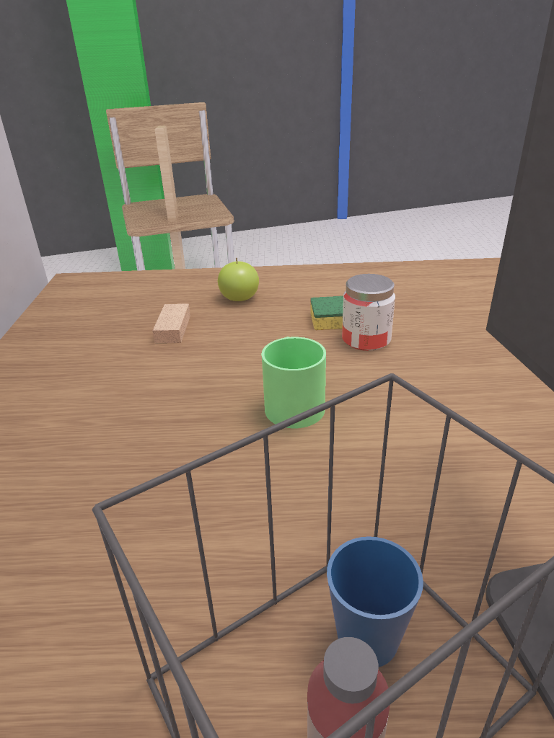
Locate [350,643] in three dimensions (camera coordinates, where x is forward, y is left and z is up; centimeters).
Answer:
(30.5, -4.2, -15.7)

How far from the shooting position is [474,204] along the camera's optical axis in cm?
379.5

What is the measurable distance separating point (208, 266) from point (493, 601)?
107.23 inches

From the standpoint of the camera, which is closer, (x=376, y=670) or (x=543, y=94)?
(x=376, y=670)

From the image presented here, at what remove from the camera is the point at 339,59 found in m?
3.115

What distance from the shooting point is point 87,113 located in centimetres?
288.7

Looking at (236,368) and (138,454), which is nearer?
(138,454)

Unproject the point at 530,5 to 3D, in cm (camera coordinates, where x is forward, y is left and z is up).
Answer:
(327.4, -155.3, 222.9)

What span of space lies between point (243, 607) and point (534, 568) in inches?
9.84

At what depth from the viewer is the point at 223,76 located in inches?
117.49

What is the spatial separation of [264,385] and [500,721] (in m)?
0.389

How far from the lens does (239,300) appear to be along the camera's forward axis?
922 mm

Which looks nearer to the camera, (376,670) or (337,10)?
(376,670)

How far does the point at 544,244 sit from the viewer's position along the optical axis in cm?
43.1

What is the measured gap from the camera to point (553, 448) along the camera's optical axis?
0.595 metres

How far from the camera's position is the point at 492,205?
375.3 centimetres

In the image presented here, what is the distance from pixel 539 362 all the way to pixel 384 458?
0.159 m
